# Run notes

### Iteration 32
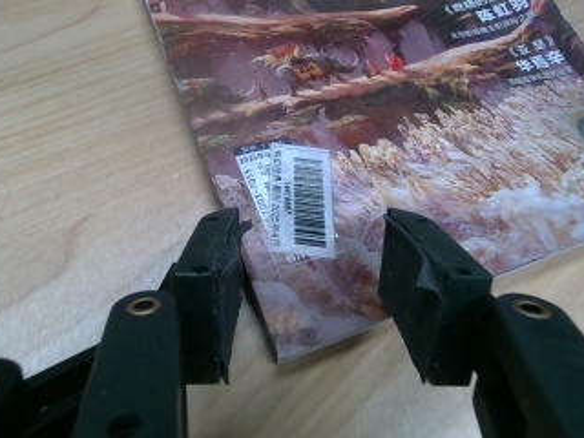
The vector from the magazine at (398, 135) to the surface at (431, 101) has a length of 29 millimetres.
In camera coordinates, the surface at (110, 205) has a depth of 114 millimetres.
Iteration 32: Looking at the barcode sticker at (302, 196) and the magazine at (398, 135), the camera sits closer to the barcode sticker.
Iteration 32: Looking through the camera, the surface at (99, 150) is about 124 millimetres away.

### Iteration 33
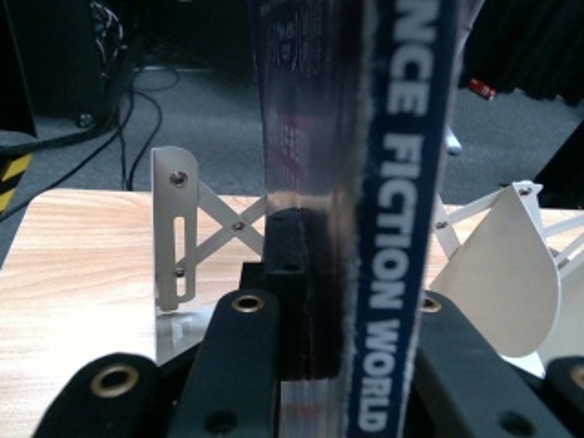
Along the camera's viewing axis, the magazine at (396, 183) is 42 millimetres out.
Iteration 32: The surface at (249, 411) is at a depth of 92 millimetres.
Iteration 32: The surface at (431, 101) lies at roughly 160 millimetres from the camera.

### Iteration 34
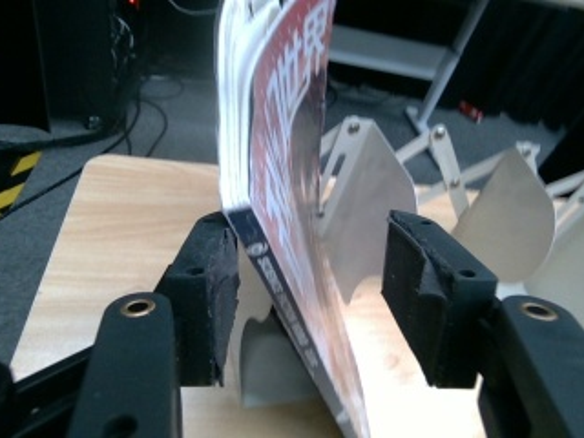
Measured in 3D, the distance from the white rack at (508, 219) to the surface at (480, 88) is 2352 millimetres.
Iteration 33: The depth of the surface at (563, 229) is 308 millimetres.
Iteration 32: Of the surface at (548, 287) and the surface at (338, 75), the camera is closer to the surface at (548, 287).
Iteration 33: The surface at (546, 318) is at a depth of 230 millimetres.
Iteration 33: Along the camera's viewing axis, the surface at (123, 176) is 1242 millimetres out.
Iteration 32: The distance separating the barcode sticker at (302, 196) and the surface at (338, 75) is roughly 72 millimetres.
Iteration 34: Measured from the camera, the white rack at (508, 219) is 327 millimetres away.
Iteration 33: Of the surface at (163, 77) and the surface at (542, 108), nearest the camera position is the surface at (163, 77).
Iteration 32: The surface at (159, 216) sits 115 millimetres from the camera.
